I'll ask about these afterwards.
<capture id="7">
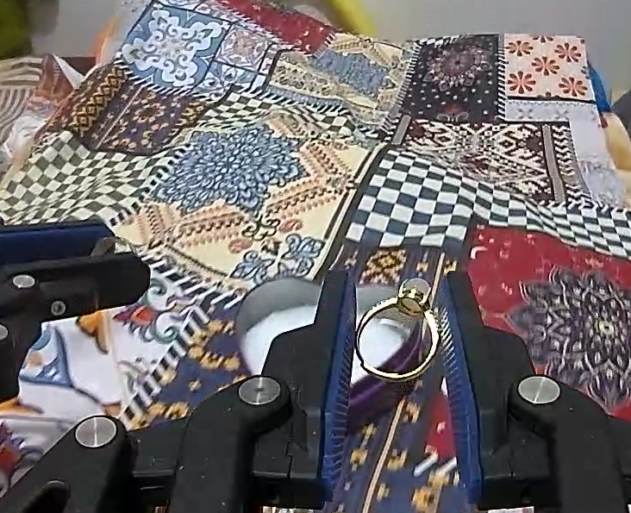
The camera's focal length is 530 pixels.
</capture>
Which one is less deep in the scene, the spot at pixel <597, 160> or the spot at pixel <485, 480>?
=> spot at pixel <485, 480>
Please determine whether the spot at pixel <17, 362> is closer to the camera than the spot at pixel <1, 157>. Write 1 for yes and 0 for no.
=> 1
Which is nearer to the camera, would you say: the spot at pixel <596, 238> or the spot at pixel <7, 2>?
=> spot at pixel <596, 238>
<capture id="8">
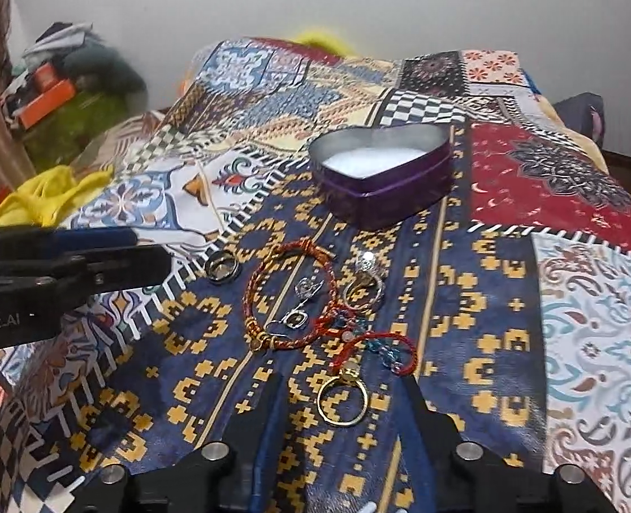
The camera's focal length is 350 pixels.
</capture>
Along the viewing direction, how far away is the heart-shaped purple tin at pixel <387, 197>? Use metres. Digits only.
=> 0.194
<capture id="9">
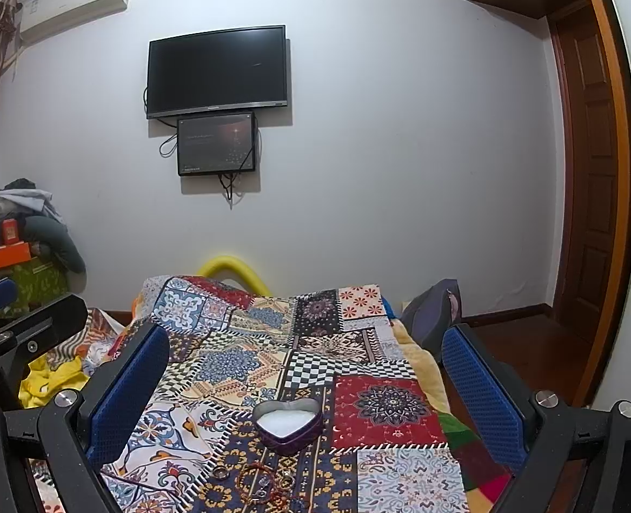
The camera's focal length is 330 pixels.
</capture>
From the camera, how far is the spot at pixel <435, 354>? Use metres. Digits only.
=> 1.531
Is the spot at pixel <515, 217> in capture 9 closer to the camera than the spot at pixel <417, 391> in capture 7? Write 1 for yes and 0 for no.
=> 0
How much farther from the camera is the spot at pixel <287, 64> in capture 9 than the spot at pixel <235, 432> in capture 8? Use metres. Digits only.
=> 1.394
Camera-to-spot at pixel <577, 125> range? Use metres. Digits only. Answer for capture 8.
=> 1.002
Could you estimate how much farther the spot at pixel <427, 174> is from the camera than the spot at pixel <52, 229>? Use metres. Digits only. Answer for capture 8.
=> 0.052
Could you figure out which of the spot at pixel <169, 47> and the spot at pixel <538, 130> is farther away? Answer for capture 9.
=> spot at pixel <538, 130>
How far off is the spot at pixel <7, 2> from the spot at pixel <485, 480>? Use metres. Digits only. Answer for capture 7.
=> 1.938
